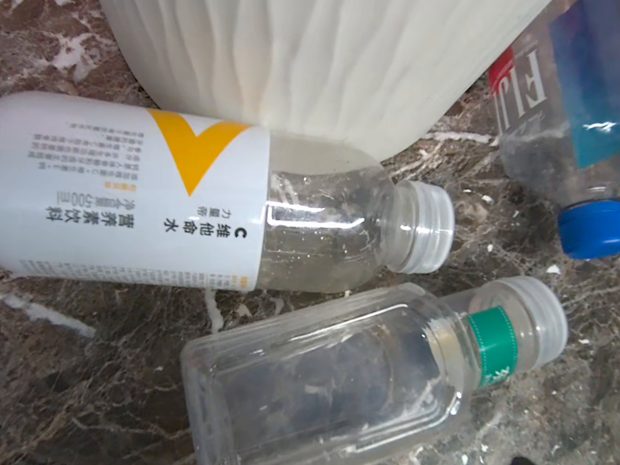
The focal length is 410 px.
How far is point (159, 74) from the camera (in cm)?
18.1
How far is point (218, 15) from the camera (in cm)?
12.9
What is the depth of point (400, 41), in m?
0.129
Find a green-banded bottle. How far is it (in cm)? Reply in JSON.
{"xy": [325, 393], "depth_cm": 14.3}
